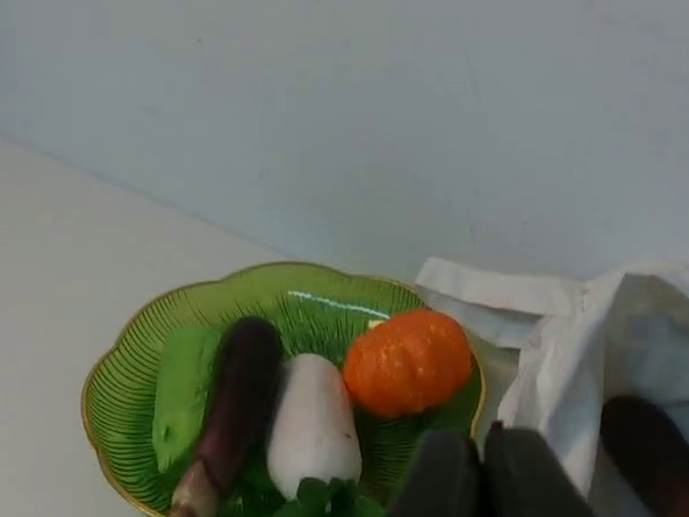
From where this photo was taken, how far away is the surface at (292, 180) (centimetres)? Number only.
79
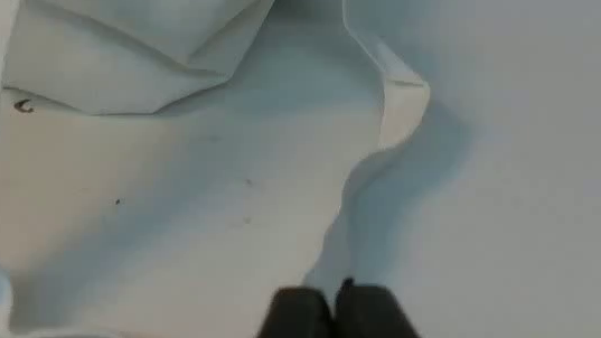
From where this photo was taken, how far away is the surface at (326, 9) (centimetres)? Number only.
48
